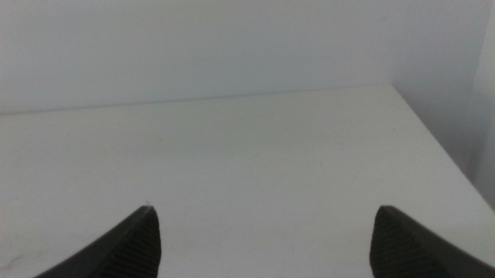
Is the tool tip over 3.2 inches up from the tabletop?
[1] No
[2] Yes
2
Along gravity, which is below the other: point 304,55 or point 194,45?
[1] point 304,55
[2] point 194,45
1
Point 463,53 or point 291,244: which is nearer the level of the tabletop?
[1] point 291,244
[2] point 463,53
1
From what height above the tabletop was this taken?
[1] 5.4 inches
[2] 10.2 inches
2
